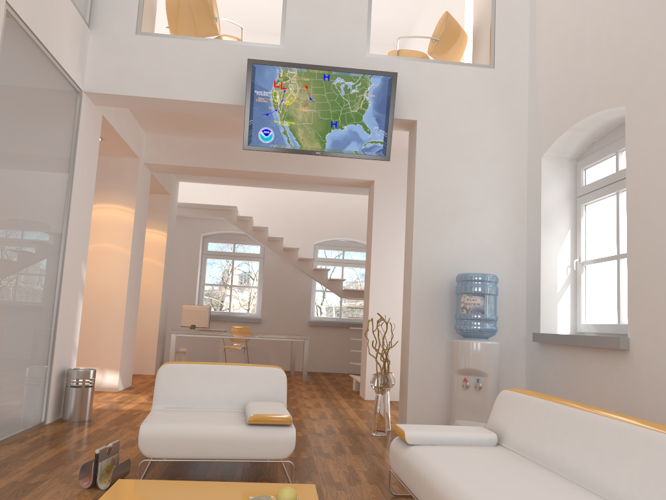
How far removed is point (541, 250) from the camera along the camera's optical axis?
527 cm

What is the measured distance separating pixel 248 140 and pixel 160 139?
9.70 feet

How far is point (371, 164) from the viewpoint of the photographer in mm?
8066

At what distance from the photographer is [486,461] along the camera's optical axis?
2.79 metres

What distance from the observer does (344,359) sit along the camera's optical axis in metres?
11.6

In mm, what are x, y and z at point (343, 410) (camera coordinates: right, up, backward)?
(124, -1845, -6638)

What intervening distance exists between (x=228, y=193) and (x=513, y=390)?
9.21 metres

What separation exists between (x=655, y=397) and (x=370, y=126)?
3.23 m

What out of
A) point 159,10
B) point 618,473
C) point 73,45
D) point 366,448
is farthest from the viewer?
point 159,10

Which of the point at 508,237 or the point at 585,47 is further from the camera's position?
the point at 508,237

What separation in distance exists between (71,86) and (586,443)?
191 inches

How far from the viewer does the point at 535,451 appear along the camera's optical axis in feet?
9.38

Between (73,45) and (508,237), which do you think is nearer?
(73,45)

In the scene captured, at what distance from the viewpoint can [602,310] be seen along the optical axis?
17.2ft

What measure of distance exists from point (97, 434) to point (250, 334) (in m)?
4.80

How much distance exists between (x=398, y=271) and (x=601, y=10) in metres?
4.22

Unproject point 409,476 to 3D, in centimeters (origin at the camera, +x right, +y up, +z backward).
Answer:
(39, -115, -294)

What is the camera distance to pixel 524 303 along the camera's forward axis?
5510mm

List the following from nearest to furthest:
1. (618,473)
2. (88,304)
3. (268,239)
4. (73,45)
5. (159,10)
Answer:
(618,473) → (73,45) → (159,10) → (88,304) → (268,239)

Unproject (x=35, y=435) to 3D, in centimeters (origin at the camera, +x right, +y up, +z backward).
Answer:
(-232, -145, -450)

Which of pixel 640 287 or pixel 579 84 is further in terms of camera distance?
pixel 579 84

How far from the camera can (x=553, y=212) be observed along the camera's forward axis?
5.32 metres

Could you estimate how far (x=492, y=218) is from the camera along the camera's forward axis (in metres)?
5.58
